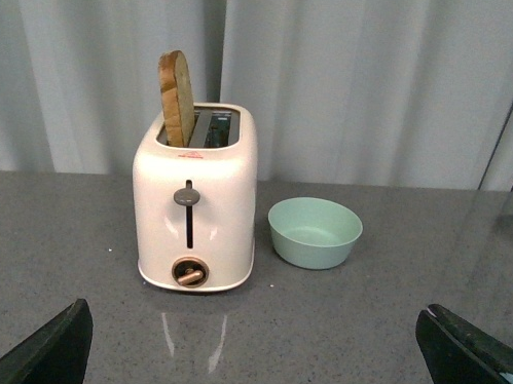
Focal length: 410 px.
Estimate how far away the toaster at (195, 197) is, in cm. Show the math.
True size ~ 12.3 cm
Opposite edges: (134, 197), (255, 197)
Size in pixels = 255 - 134 = 121 px
Distance = focal length * true size / size in pixels = 410 * 12.3 / 121 = 41.7 cm
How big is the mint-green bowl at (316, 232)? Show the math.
True size ~ 11.3 cm
Opposite edges: (271, 233), (361, 233)
Size in pixels = 361 - 271 = 90 px
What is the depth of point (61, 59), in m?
0.624
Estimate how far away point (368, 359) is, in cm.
39.6
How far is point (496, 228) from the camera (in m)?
0.613
